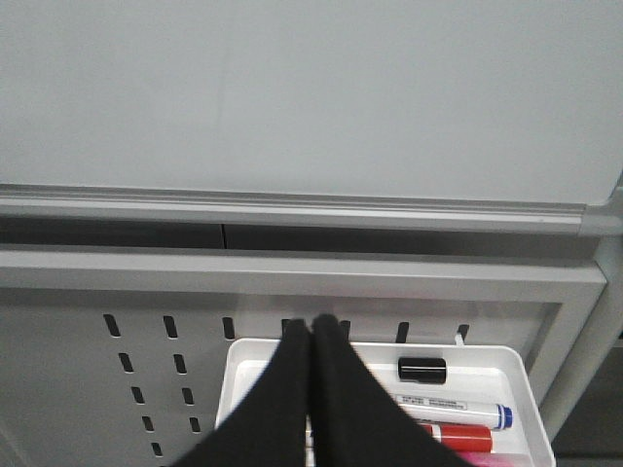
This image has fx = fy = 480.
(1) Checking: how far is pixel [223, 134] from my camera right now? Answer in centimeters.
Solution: Approximately 23.3 cm
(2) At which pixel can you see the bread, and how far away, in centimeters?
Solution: No bread in view
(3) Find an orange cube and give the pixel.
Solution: Not in the image
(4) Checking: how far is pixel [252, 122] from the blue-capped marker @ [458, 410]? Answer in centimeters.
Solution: Approximately 22.0 cm
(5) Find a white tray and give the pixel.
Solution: [516, 374]
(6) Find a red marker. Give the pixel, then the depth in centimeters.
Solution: [458, 436], 29.0 cm
